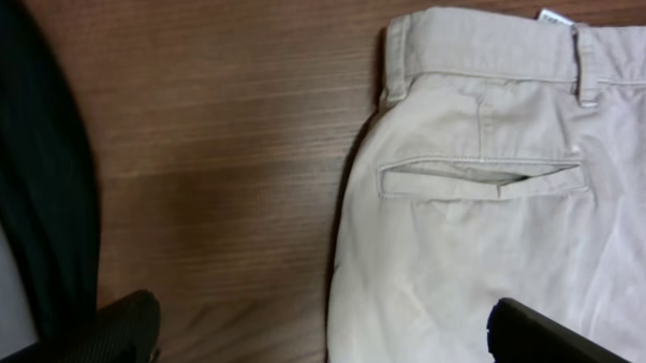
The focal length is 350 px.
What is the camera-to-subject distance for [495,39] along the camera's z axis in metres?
0.233

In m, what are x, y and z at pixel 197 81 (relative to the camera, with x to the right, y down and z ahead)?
(-0.081, -0.065, 0.226)

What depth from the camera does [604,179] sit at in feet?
0.817

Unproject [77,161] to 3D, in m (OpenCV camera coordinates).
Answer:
(-0.143, -0.012, 0.203)

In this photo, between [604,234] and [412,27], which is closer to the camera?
[412,27]

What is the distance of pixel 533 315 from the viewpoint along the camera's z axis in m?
0.079

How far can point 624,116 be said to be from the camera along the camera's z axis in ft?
0.813

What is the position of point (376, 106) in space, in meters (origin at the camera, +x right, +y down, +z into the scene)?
(0.036, -0.050, 0.235)

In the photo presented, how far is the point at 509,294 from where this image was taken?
248 millimetres

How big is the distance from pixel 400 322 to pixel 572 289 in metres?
0.131

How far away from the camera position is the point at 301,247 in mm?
235

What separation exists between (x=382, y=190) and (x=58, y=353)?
19.6cm

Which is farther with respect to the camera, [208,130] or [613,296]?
[613,296]

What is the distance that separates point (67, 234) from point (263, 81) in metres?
0.150

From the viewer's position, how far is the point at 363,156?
229 mm

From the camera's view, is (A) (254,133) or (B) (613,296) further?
(B) (613,296)

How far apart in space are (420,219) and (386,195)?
29mm

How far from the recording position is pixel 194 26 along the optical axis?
0.736ft

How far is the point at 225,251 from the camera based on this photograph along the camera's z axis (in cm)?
23.1

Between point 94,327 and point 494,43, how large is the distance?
0.855 ft

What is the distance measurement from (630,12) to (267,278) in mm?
316
